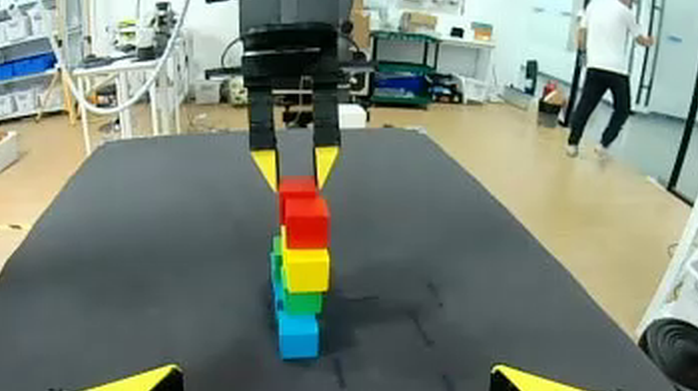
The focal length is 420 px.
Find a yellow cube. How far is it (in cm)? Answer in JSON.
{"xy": [306, 268], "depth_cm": 30.8}
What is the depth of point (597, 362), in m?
0.334
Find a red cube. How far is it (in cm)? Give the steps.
Position in the image: (306, 220)
Endpoints: (306, 198), (306, 248)
Apparent size = 248 - 198 = 50 px
Physical size ≈ 3.7 cm
Distance = focal length · physical size / apparent size = 420 · 3.7 / 50 = 31.1 cm
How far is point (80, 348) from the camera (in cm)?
30.9
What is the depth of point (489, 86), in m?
4.489
